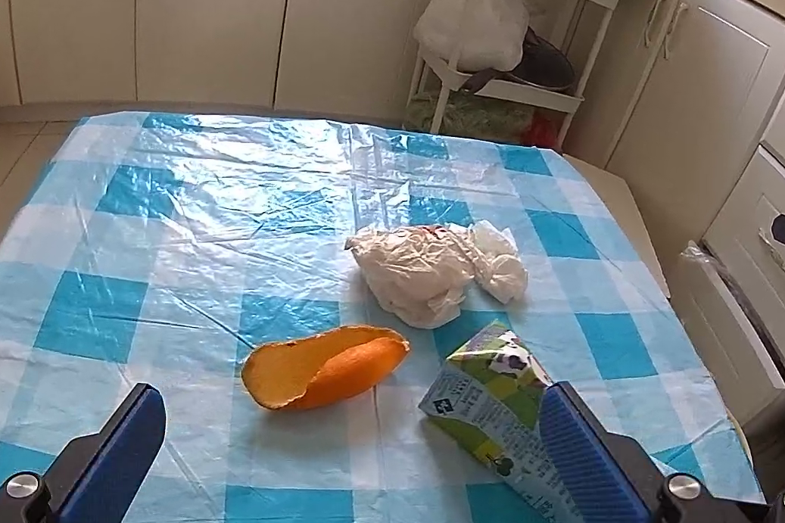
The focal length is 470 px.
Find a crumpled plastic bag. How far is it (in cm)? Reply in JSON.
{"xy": [418, 275], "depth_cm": 25.2}
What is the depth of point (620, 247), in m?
0.362
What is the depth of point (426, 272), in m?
0.250
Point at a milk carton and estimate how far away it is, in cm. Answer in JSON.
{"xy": [493, 424], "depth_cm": 19.7}
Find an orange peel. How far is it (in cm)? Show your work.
Position in the image: (325, 377)
Opposite edges: (319, 333), (334, 403)
Size in pixels = sqrt((334 - 319)^2 + (403 - 333)^2) = 72 px
Real size: about 3.5 cm
Depth = focal length * real size / size in pixels = 470 * 3.5 / 72 = 22.8 cm
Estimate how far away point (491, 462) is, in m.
0.200
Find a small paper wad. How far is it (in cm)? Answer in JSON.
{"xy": [499, 262], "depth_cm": 29.5}
